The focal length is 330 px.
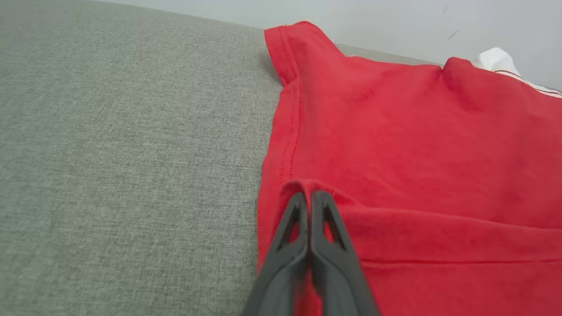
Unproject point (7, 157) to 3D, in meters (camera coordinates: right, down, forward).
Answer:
(-0.129, 0.000, 0.155)

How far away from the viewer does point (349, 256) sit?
75mm

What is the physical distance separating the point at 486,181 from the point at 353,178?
0.287ft

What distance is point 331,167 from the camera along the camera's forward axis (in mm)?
166

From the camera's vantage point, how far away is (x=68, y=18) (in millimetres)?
283

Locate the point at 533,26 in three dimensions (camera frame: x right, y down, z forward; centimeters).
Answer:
(41.8, -22.1, 50.5)

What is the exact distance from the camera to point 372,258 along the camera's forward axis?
5.47 inches

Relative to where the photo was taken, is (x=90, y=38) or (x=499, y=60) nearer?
(x=90, y=38)

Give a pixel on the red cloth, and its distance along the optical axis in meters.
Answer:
(477,160), 0.197 meters

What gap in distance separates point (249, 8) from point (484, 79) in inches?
13.73

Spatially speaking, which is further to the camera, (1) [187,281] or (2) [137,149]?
(2) [137,149]

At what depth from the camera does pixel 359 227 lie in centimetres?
13.9

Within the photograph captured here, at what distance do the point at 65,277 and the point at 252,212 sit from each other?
0.247 feet

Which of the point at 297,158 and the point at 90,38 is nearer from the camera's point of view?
the point at 297,158

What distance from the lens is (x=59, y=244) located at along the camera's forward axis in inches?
5.04

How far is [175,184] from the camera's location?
156 mm

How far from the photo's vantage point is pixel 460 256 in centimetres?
14.5

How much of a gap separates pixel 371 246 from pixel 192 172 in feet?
0.305
